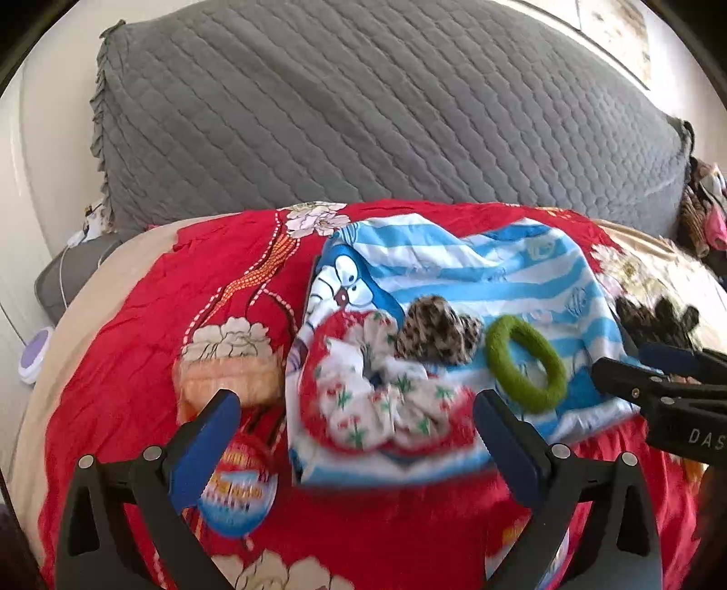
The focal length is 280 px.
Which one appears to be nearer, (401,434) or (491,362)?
(401,434)

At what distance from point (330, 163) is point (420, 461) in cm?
51.2

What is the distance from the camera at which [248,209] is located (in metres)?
0.510

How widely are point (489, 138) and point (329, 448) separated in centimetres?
62.4

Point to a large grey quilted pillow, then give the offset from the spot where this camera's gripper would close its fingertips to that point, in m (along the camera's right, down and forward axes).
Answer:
(364, 114), offset (0.009, -0.403, 0.302)

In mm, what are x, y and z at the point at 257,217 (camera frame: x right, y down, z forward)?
(-160, -146, 404)

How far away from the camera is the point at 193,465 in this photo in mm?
66

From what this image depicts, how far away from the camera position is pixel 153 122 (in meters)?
0.359

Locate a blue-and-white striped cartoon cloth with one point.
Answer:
(455, 268)

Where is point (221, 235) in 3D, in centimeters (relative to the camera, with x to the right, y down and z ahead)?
(-20.1, -11.0, 36.5)

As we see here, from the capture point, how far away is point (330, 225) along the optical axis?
395 millimetres

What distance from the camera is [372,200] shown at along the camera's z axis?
20.90 inches

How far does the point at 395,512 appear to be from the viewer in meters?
0.143

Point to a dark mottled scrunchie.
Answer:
(654, 318)

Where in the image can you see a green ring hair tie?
(498, 354)

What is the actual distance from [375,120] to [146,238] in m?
0.502

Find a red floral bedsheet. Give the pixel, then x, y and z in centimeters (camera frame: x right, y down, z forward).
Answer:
(136, 318), at (-24.0, 0.8, 23.4)

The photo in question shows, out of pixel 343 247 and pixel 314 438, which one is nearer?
pixel 314 438

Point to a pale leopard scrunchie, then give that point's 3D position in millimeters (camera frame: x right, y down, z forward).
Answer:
(436, 331), at (47, 13, 166)

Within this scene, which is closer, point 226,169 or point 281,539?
point 281,539

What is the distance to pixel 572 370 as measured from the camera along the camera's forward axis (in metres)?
0.195

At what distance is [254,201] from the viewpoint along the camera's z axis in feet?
1.652

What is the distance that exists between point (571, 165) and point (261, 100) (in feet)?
2.406
